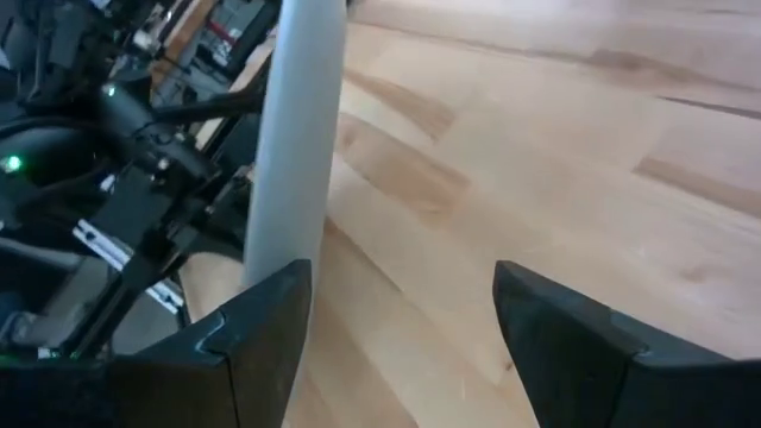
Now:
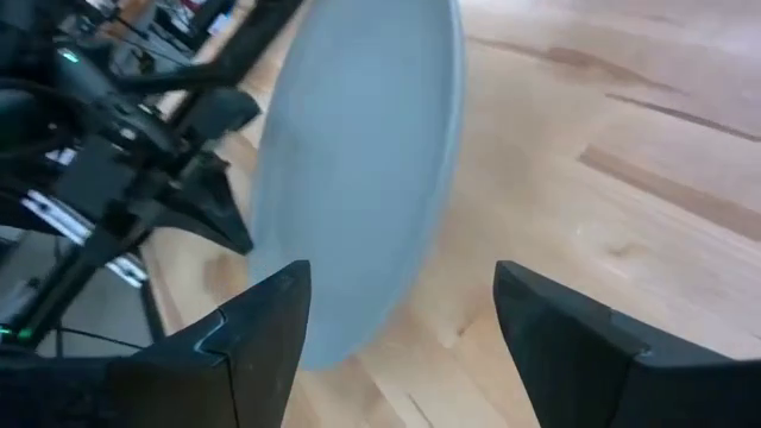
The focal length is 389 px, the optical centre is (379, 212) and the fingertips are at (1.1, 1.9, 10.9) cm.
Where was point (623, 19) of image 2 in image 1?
[677, 15]
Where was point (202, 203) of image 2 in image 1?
[236, 228]
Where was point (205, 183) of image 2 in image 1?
[237, 208]
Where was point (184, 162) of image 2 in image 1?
[219, 188]
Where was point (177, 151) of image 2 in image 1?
[211, 177]
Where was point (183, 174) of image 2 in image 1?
[217, 199]
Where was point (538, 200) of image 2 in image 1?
[592, 219]
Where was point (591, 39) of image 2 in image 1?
[641, 40]
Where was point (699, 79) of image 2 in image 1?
out of view
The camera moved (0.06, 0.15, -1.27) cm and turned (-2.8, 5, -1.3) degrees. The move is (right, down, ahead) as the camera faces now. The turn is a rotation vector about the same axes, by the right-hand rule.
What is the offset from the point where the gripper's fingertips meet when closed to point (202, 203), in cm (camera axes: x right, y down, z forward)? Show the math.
In image 1: (236, 228)
Lens distortion: small
Without the rotation = (236, 228) rotated by (2.8, -5, 1.3) degrees = (196, 205)
Disparity in x = 196 - 202 = -6 px, too small to triangulate
Depth ≈ 30.3 cm
Right of the camera = (x - centre x) × depth / focal length = (202 - 379) × 30.3 / 389 = -13.8 cm
Down from the camera = (y - centre y) × depth / focal length = (203 - 212) × 30.3 / 389 = -0.7 cm
From the fingertips = (right, down, depth) - fingertips = (-13.8, -0.7, 30.3) - (1.1, 1.9, 10.9) = (-14.9, -2.6, 19.4) cm
Between the fingers? no
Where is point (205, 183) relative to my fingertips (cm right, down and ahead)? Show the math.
In image 1: (237, 208)
Lens distortion: small
Without the rotation = (237, 208) rotated by (2.8, -5, 1.3) degrees = (197, 185)
Disparity in x = 197 - 205 = -8 px, too small to triangulate
Depth ≈ 30.4 cm
Right of the camera = (x - centre x) × depth / focal length = (205 - 379) × 30.4 / 389 = -13.6 cm
Down from the camera = (y - centre y) × depth / focal length = (183 - 212) × 30.4 / 389 = -2.3 cm
From the fingertips = (right, down, depth) - fingertips = (-13.6, -2.3, 30.4) - (1.1, 1.9, 10.9) = (-14.7, -4.2, 19.5) cm
Between the fingers? no
